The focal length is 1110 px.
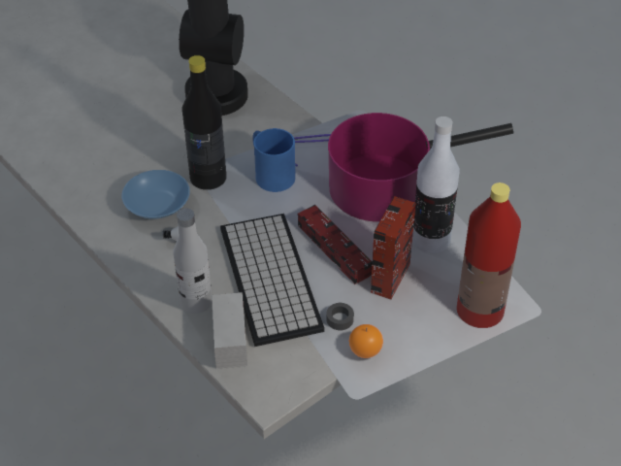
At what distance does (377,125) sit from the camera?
228.0 centimetres

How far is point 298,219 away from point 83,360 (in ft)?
3.461

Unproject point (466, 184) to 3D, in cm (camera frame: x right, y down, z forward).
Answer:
(48.1, -14.8, 343.9)

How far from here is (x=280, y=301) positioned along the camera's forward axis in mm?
2048

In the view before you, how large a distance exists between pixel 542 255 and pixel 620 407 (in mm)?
541

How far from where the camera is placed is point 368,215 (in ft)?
7.208

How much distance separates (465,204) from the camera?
338.2 cm

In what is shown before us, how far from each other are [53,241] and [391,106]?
3.909 feet

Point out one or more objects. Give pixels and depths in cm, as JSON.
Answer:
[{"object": "bottle", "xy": [436, 192], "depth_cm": 203.2}]

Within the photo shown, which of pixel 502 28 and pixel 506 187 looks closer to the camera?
pixel 506 187

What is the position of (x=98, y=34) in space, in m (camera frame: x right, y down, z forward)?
(-0.501, -0.469, 2.634)

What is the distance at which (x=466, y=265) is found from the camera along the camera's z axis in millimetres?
1942

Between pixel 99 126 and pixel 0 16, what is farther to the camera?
pixel 0 16

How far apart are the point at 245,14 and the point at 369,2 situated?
45.6 cm

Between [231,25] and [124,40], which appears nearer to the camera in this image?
[231,25]

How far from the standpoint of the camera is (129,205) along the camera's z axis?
2218 millimetres

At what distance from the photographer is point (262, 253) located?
6.984ft

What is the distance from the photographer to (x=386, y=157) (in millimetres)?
2330
